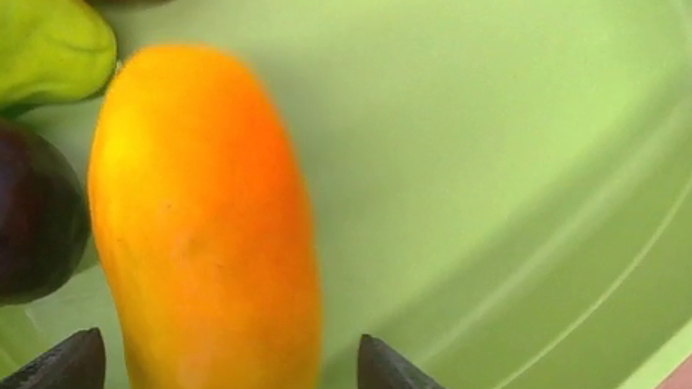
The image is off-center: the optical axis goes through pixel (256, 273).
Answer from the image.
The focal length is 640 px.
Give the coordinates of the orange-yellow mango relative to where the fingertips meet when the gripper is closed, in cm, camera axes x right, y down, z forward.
(-0.8, -2.2, 0.5)
